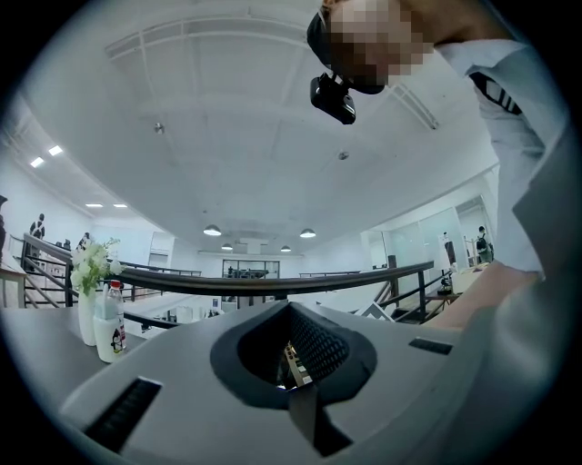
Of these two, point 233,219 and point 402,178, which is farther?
point 233,219

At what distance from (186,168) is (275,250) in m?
5.081

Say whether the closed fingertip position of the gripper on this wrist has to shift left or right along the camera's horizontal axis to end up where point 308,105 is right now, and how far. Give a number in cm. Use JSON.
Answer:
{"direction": "right", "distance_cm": 29.1}

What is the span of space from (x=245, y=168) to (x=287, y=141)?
4.242 ft

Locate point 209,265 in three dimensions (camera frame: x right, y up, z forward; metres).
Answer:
(-3.832, -1.586, 5.835)

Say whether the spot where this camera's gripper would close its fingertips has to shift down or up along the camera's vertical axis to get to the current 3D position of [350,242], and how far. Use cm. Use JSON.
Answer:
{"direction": "down", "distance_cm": 29.2}

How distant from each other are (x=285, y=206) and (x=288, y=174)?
155.0 cm

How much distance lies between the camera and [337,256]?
203.29 inches

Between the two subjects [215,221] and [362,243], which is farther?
[215,221]

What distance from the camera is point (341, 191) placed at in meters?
4.109

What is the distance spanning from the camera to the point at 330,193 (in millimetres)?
4245

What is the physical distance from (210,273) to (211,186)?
419.6 cm

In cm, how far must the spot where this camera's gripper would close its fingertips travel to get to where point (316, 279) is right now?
60.4

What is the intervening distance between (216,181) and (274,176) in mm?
1651

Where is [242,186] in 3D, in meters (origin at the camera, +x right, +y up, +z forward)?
(-1.430, 1.349, 3.814)

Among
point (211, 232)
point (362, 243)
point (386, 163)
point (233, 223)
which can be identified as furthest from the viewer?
point (233, 223)

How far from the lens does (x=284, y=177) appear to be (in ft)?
11.742

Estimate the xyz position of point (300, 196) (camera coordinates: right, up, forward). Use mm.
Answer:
(315, 1162, 4376)

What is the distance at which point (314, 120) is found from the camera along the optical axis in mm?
2059

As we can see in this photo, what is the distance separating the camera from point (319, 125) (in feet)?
7.072

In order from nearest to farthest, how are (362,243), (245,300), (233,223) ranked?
(362,243) < (233,223) < (245,300)

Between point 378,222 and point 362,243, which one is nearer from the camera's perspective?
point 378,222

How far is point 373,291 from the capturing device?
250.7 centimetres

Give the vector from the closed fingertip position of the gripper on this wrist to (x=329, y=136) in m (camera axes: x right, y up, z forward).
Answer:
(0.777, 1.994, 2.286)

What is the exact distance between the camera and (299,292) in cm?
63.4

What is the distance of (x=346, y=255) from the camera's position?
4721mm

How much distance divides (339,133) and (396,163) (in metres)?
1.532
